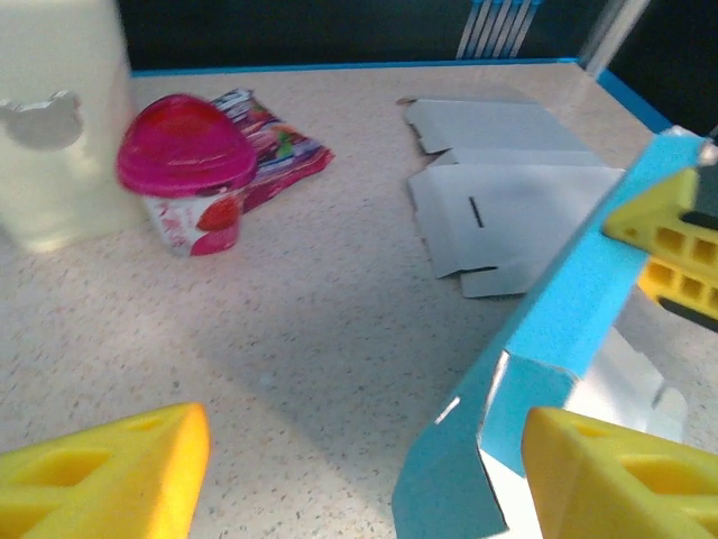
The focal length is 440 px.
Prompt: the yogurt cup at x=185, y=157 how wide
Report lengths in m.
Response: 0.088 m

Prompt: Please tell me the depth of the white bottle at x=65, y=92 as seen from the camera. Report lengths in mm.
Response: 276 mm

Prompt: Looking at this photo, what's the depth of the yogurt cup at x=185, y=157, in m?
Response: 0.299 m

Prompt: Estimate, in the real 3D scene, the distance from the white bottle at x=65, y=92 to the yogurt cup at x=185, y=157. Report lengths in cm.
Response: 8.1 cm

